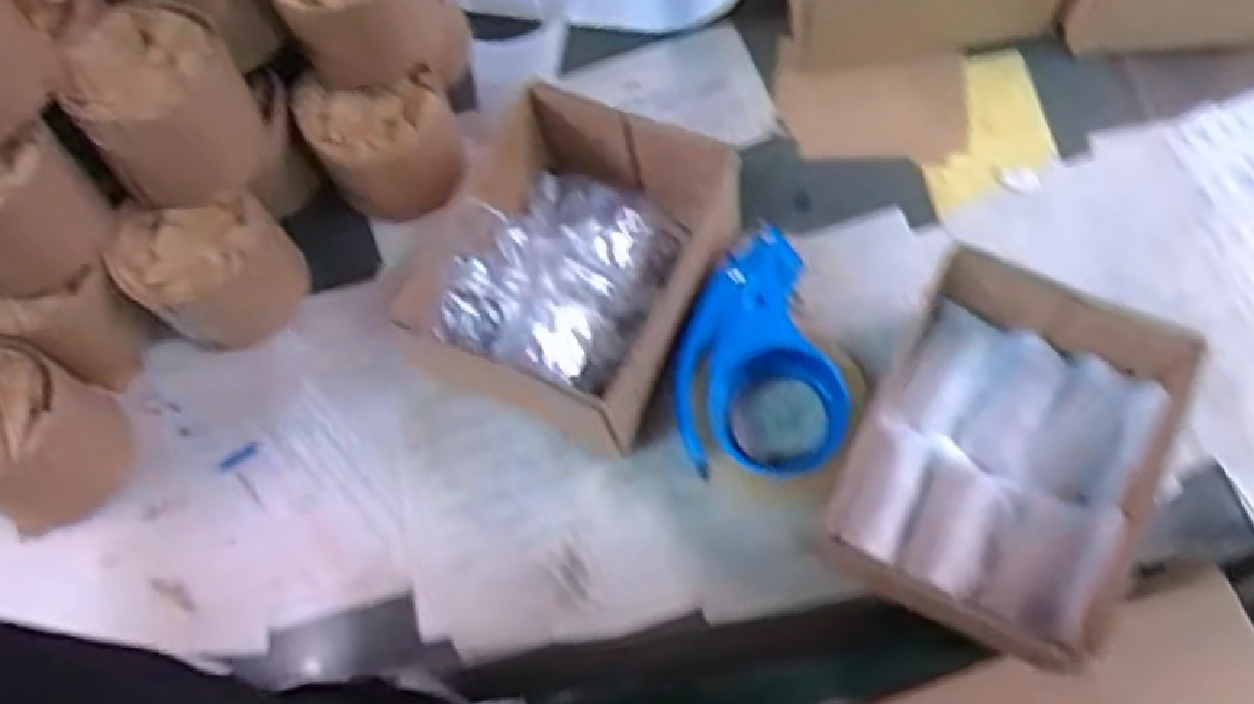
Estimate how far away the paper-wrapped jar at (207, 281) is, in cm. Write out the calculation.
Endpoints: (108, 271), (309, 271)
True size ≈ 13.1 cm
Size in pixels = 309 − 108 = 201 px
Focal length ≈ 1010 px
Distance from the camera = focal length × true size ÷ size in pixels = 1010 × 13.1 ÷ 201 = 65.8 cm
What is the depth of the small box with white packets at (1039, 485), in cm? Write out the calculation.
Endpoints: (1076, 290), (948, 629)
True size ≈ 20.3 cm
Size in pixels = √((1076 − 948)² + (629 − 290)²) = 362 px
Distance from the camera = focal length × true size ÷ size in pixels = 1010 × 20.3 ÷ 362 = 56.6 cm
